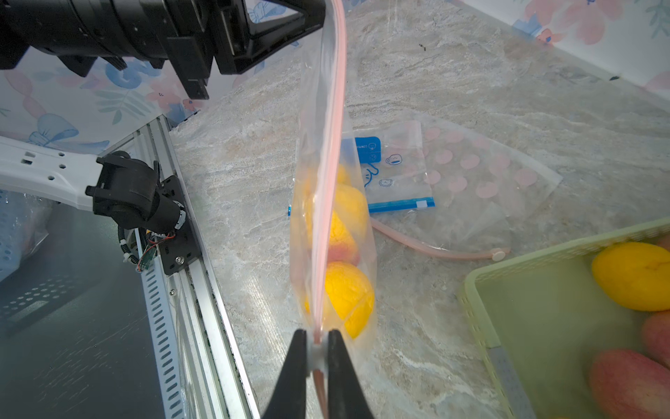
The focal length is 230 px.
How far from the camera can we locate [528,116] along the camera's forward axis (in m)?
0.391

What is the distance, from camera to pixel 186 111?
64.6 cm

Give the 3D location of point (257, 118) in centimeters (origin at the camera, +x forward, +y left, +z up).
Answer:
(53.2, 14.3, 19.2)

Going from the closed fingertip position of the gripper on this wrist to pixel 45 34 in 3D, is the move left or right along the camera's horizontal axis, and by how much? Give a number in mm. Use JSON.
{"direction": "left", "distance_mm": 181}

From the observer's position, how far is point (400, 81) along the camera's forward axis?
47.9 cm

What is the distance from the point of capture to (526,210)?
33.4cm

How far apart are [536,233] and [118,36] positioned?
486 millimetres

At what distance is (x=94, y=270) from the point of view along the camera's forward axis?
1.530ft

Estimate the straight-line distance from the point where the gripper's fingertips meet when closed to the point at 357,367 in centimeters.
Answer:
26.3

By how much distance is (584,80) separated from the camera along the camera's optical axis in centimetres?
39.4

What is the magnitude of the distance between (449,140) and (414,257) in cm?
19.8

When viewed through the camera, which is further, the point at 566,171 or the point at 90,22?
the point at 566,171

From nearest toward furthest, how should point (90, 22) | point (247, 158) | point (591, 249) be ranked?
point (90, 22) < point (591, 249) < point (247, 158)

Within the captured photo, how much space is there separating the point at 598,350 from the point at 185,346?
53.8 cm

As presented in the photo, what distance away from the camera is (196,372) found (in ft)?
1.147

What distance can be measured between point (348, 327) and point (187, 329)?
32.8cm

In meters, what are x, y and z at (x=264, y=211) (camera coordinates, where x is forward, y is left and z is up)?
(0.434, 0.103, -0.003)

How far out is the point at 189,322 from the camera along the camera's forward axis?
381 mm

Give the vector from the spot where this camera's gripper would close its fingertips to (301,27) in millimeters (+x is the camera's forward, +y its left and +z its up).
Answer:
(87, 15, 182)

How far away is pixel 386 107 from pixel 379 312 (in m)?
0.352

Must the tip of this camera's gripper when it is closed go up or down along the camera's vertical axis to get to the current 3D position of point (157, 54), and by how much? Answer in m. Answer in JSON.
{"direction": "up", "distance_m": 0.153}

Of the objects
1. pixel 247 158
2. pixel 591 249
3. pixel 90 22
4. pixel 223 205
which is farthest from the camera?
pixel 247 158

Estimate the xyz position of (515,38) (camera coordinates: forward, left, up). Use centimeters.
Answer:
(45.7, -38.2, 30.9)

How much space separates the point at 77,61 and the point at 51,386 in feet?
1.681

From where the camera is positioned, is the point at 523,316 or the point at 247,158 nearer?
the point at 523,316

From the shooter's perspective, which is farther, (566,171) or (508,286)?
(566,171)

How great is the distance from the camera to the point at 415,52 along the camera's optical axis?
500mm
